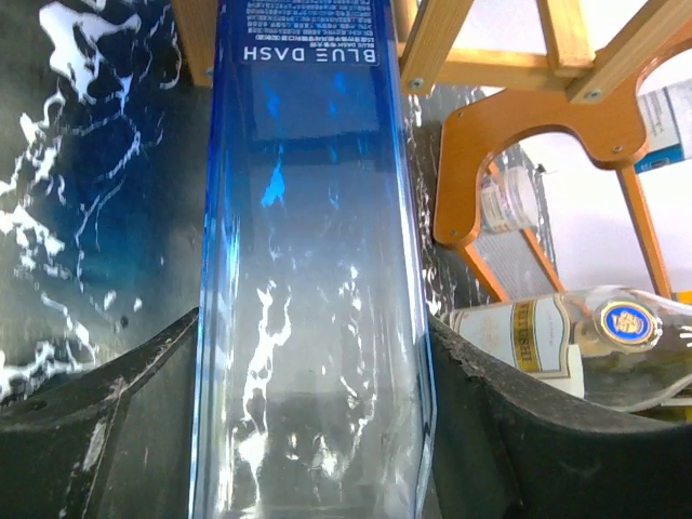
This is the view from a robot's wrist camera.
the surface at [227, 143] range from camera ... 13.1 cm
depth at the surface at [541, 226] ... 84.8 cm
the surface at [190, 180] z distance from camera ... 21.7 cm
